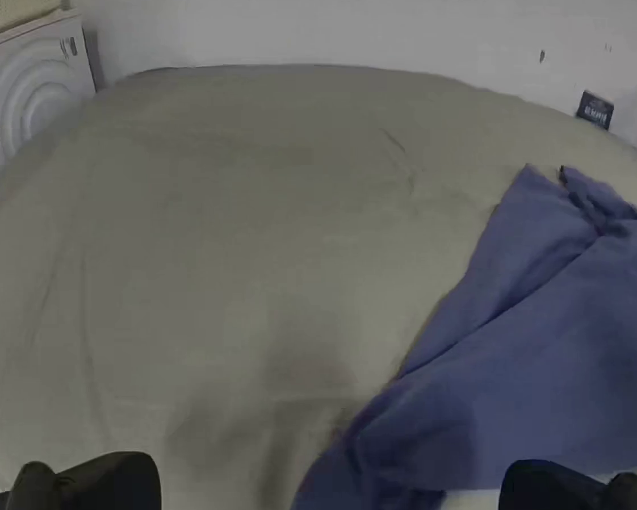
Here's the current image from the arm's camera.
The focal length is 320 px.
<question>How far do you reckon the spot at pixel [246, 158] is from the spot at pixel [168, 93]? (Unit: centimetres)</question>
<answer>46.3</answer>
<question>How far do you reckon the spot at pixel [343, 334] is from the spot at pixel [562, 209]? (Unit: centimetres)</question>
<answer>29.5</answer>
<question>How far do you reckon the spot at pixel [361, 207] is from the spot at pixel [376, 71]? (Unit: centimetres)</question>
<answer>78.4</answer>
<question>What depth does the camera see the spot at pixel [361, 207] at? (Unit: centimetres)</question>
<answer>29.6</answer>
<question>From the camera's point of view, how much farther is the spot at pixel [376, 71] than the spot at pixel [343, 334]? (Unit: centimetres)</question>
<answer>67.4</answer>
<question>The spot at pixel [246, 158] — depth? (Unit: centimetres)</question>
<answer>36.5</answer>
